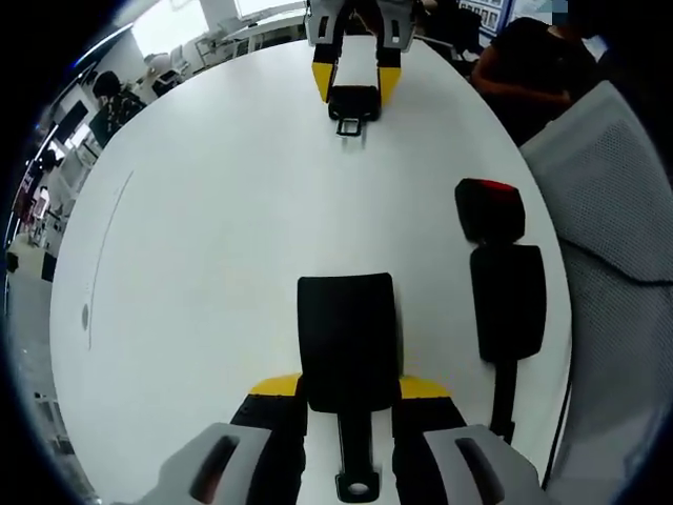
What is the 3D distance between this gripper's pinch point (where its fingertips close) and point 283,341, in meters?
0.046

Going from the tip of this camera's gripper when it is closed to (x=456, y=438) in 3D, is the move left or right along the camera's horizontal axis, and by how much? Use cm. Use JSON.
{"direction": "right", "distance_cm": 3.1}

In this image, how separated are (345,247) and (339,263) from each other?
0.45 inches

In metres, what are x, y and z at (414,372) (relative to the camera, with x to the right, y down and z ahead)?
(0.043, 0.063, 0.121)

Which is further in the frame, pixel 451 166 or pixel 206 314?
pixel 451 166

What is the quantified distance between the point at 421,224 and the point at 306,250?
0.081 m

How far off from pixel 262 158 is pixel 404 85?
205mm

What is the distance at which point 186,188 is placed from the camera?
17.0 centimetres

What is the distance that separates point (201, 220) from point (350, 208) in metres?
0.125

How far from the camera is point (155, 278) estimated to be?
0.474 feet

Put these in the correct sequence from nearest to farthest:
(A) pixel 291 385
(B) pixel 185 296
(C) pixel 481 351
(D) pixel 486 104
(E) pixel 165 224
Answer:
1. (A) pixel 291 385
2. (C) pixel 481 351
3. (B) pixel 185 296
4. (E) pixel 165 224
5. (D) pixel 486 104

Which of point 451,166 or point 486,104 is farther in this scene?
point 486,104

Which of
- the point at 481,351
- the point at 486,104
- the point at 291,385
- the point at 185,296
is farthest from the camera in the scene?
the point at 486,104

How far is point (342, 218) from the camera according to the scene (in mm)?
151

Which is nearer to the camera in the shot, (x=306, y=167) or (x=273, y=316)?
(x=273, y=316)

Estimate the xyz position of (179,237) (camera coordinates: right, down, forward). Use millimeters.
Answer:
(-144, -27, 154)

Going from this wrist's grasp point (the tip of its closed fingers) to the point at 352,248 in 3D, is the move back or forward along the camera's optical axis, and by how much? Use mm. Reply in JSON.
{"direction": "forward", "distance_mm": 29}

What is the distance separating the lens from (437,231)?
146 millimetres

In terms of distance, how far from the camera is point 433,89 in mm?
207

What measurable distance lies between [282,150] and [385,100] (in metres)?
0.114

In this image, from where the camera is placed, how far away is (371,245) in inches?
5.69

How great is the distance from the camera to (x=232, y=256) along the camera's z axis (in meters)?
0.147

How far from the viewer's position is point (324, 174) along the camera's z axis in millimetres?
163

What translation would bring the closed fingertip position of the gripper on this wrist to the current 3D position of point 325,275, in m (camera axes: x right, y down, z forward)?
(-0.016, -0.054, 0.024)

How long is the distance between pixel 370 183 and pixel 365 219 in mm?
32

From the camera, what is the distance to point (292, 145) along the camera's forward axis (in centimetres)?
17.5

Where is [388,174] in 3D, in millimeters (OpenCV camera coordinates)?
(34, -74, 161)
